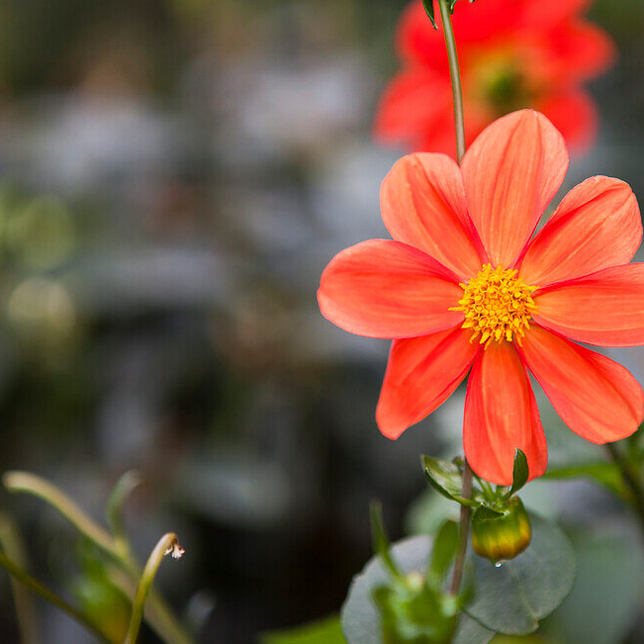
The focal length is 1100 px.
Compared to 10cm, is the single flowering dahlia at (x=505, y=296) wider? Nope
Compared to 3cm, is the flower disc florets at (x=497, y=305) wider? Nope
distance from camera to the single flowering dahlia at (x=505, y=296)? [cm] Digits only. 23.1
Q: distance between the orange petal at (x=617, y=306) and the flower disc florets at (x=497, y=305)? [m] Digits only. 0.025
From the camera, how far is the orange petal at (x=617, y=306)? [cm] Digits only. 22.5
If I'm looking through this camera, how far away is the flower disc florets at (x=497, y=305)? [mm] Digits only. 231
